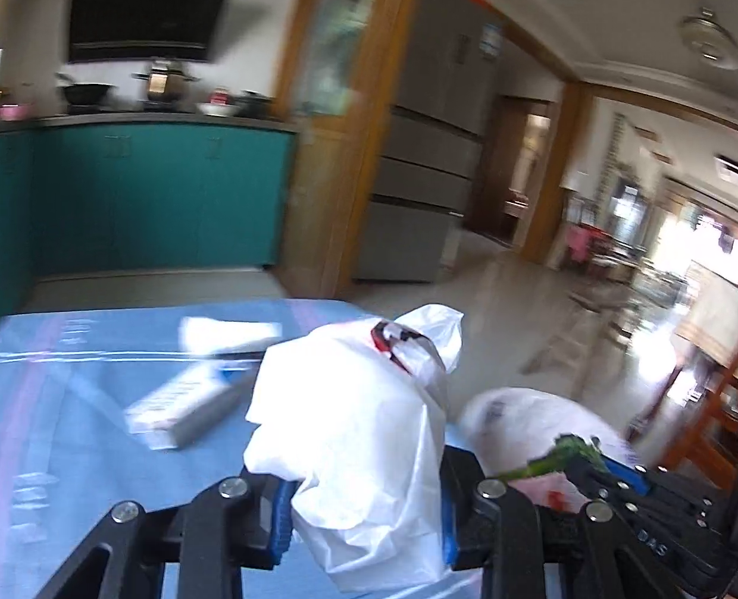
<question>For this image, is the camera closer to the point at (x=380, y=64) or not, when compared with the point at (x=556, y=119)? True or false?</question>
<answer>True</answer>
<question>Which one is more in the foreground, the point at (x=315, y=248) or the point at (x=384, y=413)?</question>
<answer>point at (x=384, y=413)</answer>
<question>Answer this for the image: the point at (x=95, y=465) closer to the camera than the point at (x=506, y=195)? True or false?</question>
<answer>True</answer>
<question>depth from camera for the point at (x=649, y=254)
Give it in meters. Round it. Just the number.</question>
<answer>4.5</answer>
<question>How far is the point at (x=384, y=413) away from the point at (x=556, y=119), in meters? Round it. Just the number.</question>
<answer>4.6</answer>
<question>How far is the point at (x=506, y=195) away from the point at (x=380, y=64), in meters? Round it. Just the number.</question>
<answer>4.1</answer>
